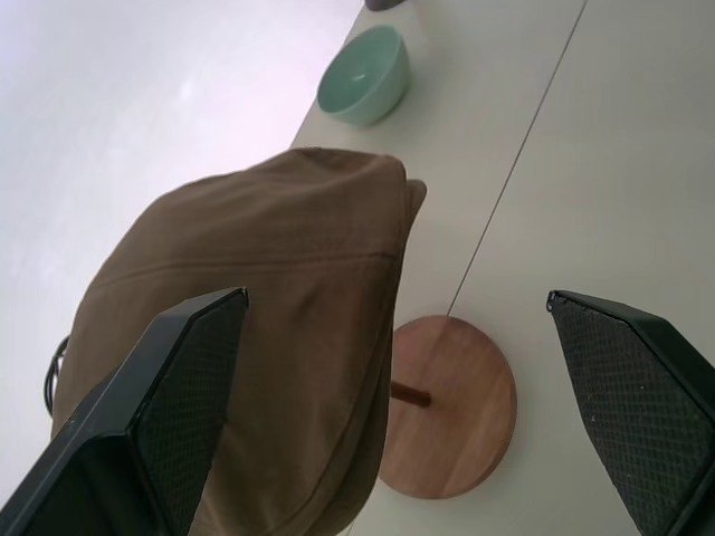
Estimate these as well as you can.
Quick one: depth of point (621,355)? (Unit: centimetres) 7.8 centimetres.
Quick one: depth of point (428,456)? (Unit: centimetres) 33.9 centimetres.
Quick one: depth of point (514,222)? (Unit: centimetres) 38.0 centimetres.
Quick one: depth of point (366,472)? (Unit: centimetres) 14.5 centimetres.
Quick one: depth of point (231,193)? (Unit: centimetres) 20.6 centimetres.
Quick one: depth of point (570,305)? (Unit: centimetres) 9.5 centimetres.
